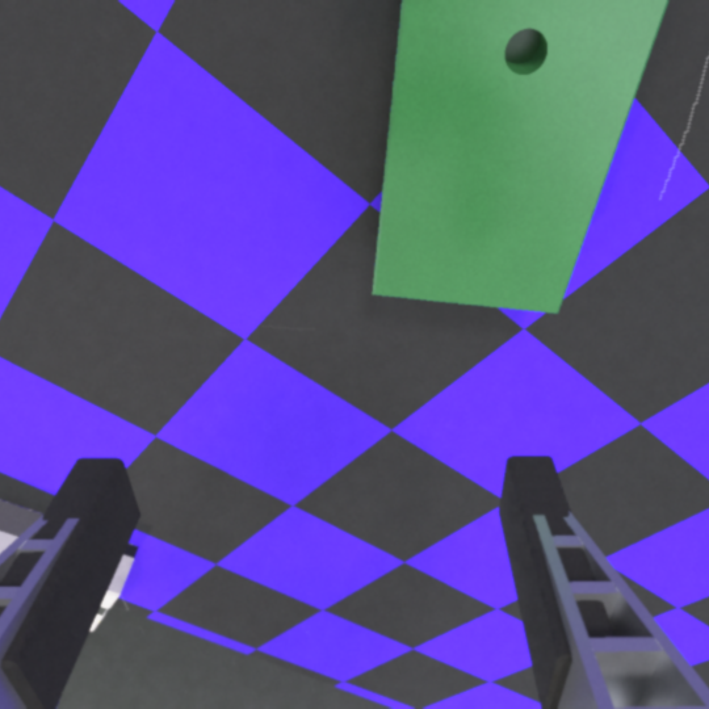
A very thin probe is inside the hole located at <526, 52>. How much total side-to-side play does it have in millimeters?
7
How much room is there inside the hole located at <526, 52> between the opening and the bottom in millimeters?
7
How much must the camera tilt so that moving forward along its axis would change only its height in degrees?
40
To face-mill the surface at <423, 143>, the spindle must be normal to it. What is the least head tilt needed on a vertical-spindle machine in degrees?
0
